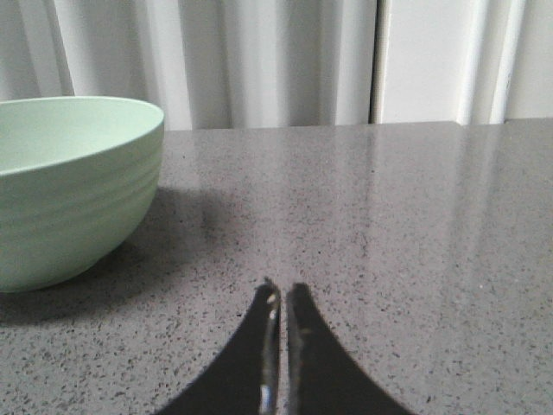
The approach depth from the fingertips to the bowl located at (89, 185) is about 0.116 m.
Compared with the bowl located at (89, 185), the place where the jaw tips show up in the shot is lower.
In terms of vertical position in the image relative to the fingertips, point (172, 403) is further down.
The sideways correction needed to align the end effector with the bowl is 0.100 m to the left.
